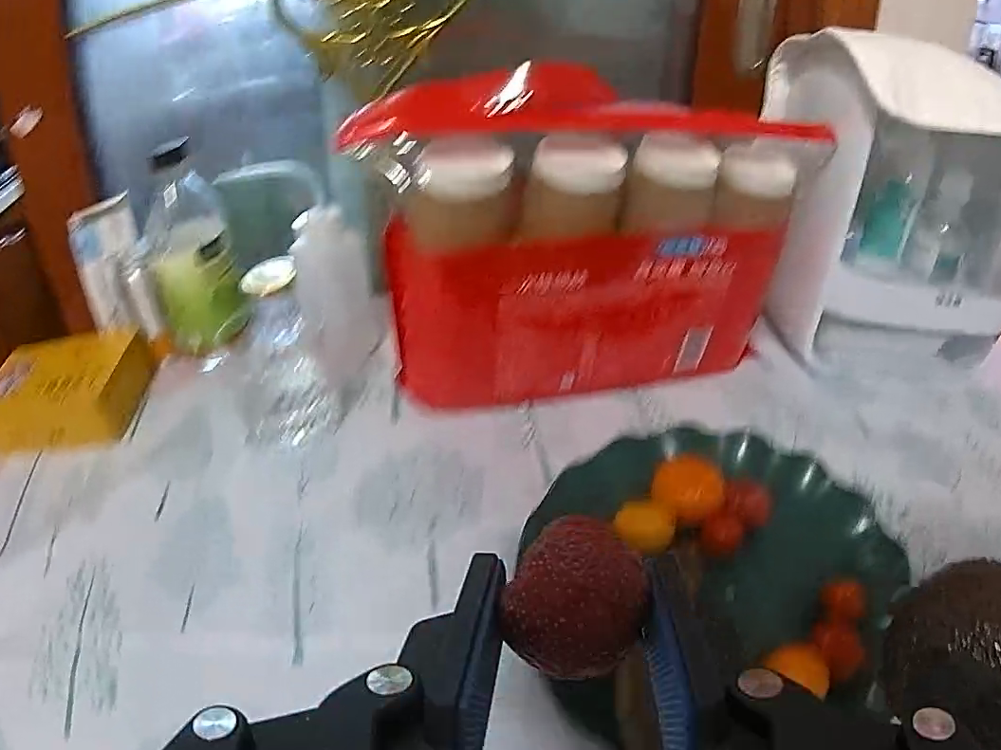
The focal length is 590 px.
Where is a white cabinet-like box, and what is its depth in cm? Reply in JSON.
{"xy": [918, 210], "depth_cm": 39.4}
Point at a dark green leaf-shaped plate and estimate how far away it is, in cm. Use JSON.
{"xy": [795, 570], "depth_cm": 33.3}
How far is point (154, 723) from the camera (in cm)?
23.2
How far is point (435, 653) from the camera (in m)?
0.087
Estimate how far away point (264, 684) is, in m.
0.265
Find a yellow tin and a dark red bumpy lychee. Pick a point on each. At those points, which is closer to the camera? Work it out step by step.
Yellow tin: at (61, 390), depth ~ 35.1 cm
Dark red bumpy lychee: at (572, 595), depth ~ 10.0 cm
Depths: 10.0 < 35.1
Closer: dark red bumpy lychee
